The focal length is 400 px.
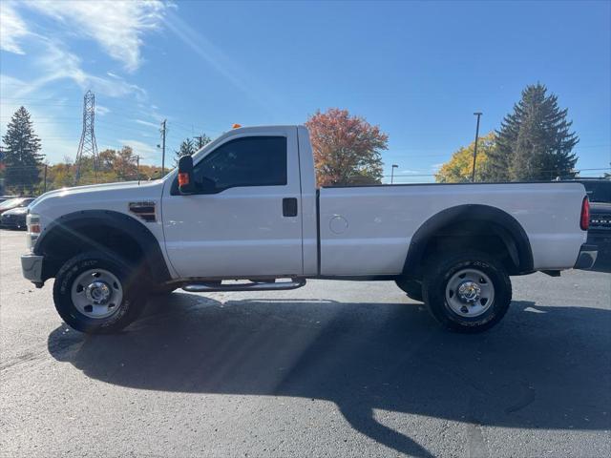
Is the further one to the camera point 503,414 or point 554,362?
point 554,362

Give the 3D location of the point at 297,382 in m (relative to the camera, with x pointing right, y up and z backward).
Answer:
(-0.07, -1.25, -3.23)

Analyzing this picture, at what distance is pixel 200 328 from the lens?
4.52m

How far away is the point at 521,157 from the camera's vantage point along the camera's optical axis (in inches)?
2015

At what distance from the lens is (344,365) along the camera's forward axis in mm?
3521

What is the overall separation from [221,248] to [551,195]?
3.53 m

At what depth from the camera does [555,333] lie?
4355 mm

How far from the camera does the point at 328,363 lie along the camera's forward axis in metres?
3.58

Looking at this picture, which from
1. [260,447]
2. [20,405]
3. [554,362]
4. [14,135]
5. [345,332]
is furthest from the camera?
[14,135]

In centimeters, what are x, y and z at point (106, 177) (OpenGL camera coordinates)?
(-2506, 643, -4981)

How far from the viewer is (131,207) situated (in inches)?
164

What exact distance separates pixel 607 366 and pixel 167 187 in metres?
4.54

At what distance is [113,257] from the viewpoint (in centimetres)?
419

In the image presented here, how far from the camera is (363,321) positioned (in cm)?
478

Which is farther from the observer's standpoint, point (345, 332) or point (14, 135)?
point (14, 135)

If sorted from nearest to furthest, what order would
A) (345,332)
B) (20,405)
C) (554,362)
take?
(20,405)
(554,362)
(345,332)

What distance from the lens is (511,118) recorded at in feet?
204

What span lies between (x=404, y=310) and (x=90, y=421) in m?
3.76

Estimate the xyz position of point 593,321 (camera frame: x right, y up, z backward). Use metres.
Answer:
(3.46, -1.11, -4.76)

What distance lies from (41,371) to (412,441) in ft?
10.2

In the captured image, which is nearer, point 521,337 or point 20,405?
point 20,405

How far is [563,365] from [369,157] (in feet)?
128

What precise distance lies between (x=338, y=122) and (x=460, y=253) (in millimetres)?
37878
